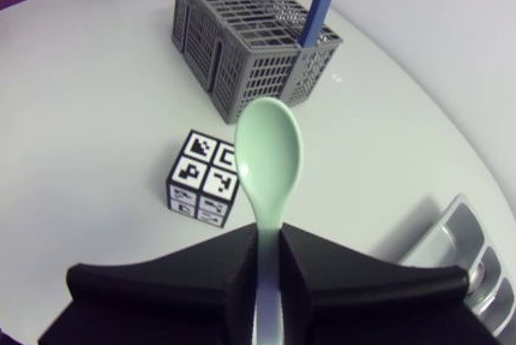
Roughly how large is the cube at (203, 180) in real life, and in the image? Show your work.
Actual size ≈ 7.8 cm
Edges: (191, 216), (219, 139)
Apparent size = sqrt((219 - 191)^2 + (216 - 139)^2) = 82 px
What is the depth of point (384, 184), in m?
0.369
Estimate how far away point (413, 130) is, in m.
0.474
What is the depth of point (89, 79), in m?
0.314
